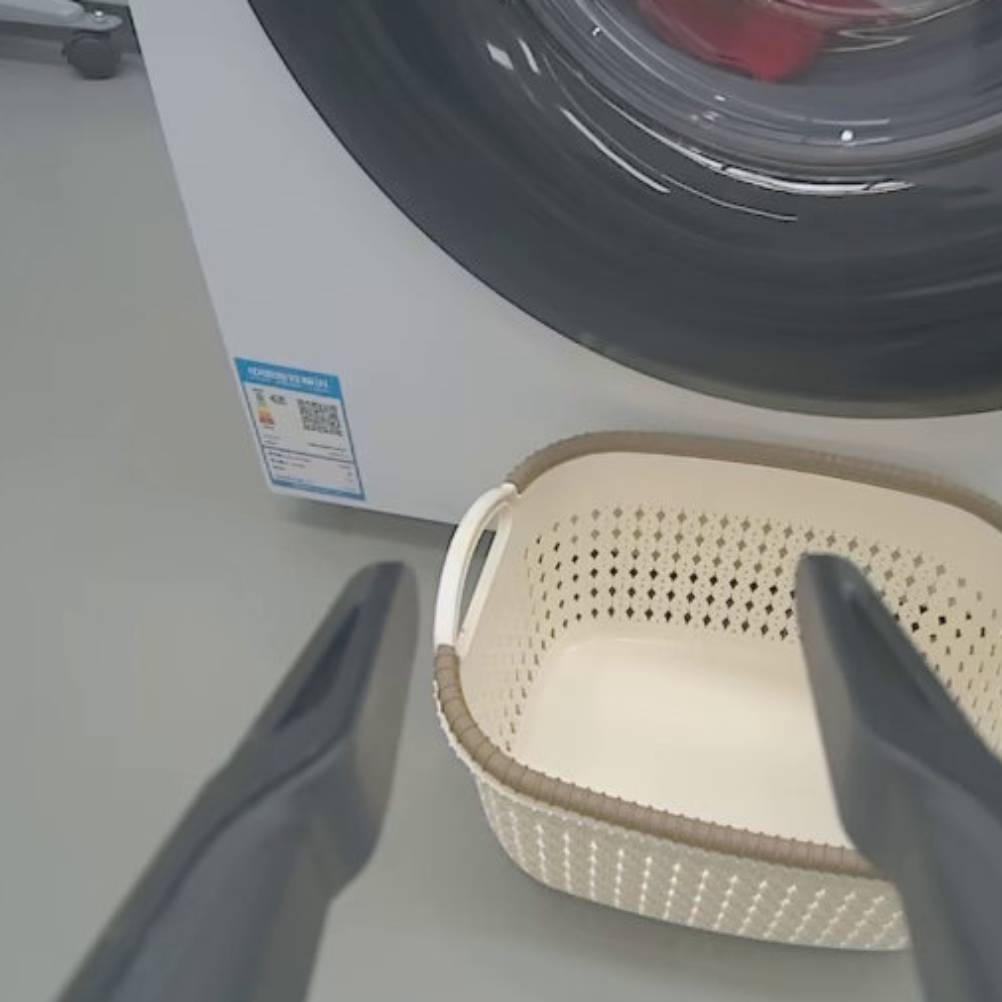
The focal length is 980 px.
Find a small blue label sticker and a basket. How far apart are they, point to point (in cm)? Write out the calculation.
Small blue label sticker: at (296, 397), depth ≈ 58.5 cm
Basket: at (622, 695), depth ≈ 57.3 cm
Offset across the image ≈ 26.3 cm
Depth offset = 58.5 − 57.3 = 1.2 cm
Straight-line distance = √(offset across the image² + depth offset²) = √(26.3² + 1.2²) = 26.3 cm
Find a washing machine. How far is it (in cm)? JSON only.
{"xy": [885, 90], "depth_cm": 42.5}
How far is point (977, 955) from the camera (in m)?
0.067
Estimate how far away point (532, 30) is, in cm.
40.3
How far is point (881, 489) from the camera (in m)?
0.520
